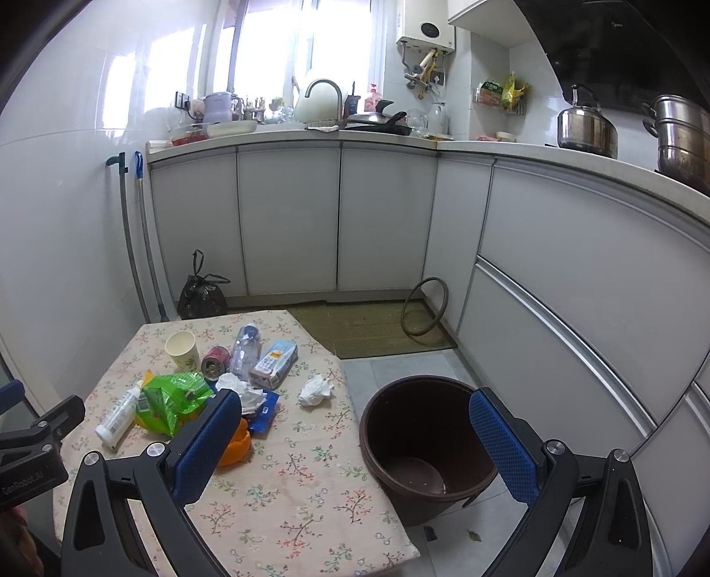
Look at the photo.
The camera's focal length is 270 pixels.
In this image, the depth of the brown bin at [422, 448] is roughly 23.8 inches.
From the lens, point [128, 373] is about 18.5 inches away.
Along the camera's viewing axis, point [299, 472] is 14.2 inches out.
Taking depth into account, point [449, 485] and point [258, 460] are 18.0 inches apart.
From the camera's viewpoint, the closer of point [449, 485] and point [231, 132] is point [449, 485].
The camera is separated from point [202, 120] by 39.4 inches.
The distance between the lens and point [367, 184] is 39.2 inches.
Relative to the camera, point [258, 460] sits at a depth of 14.5 inches.
